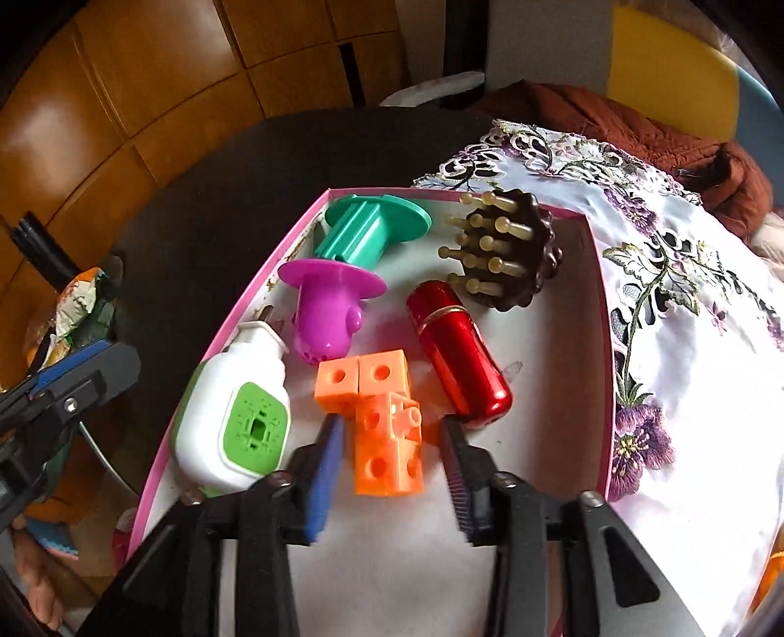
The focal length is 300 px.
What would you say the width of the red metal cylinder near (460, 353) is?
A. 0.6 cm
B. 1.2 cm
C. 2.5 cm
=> C.
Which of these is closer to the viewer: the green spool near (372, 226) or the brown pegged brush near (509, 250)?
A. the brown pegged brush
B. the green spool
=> A.
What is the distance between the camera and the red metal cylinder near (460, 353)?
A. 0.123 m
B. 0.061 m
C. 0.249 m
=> A.
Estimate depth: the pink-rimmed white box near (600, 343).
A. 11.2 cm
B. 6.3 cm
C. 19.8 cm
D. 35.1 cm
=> A.
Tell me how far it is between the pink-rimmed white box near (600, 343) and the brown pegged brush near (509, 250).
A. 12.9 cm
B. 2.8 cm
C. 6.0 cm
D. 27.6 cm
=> C.
